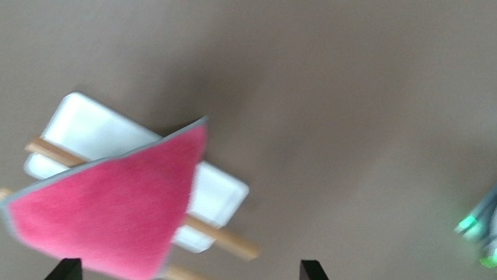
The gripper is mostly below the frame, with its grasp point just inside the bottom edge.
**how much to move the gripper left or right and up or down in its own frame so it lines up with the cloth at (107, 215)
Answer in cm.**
8.0 to the left; 2.3 down

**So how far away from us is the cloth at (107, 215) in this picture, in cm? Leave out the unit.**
30.9

